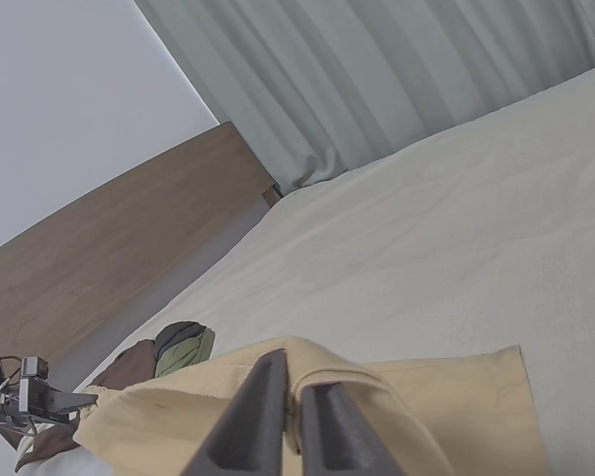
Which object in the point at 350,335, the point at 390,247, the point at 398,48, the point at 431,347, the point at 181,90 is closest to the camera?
the point at 431,347

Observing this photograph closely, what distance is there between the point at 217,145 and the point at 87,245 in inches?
27.99

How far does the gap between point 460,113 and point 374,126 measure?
0.321 metres

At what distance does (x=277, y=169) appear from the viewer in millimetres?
1359

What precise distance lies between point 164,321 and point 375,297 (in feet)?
2.146

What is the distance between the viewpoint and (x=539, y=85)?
678 mm

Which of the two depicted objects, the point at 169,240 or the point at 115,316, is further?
the point at 169,240

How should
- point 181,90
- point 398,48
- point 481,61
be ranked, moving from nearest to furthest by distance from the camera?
1. point 481,61
2. point 398,48
3. point 181,90

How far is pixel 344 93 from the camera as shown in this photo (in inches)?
41.55

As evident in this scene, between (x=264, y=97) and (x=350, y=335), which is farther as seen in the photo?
(x=264, y=97)

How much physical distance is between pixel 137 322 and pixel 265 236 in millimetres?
547

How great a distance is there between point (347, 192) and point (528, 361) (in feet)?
2.523

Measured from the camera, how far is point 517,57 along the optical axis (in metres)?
0.667

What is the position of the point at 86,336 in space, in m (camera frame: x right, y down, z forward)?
(-0.674, 0.335, 0.834)

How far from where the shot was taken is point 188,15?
1.081m

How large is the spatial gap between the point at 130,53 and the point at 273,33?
0.738 meters

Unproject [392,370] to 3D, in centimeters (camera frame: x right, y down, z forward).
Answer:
(9.4, 13.3, 28.5)

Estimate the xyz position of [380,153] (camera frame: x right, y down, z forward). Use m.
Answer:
(0.326, -0.325, 1.124)

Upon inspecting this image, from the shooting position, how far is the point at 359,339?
36.4 centimetres

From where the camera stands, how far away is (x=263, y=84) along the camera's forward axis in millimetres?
1163

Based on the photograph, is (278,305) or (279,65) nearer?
(278,305)

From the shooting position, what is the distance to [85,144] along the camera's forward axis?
3.250ft

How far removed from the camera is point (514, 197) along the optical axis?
1.295ft
